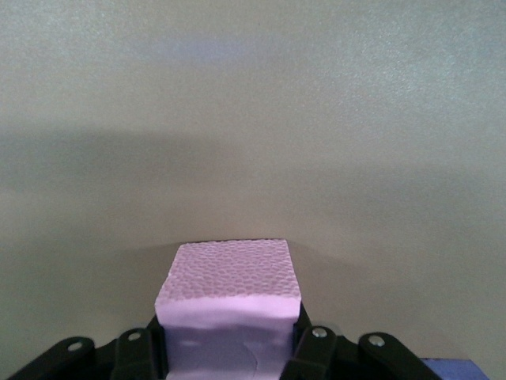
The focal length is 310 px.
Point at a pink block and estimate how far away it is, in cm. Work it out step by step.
Location: (227, 305)
Edge pixels: (156, 311), (299, 308)
Span in pixels = sqrt((299 - 156)^2 + (311 - 308)^2) = 143 px
Real span ≈ 5.5 cm
Distance = focal length * real span / span in pixels = 310 * 5.5 / 143 = 11.9 cm
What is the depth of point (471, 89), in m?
0.155
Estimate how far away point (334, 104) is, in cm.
15.6
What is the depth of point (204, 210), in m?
0.172
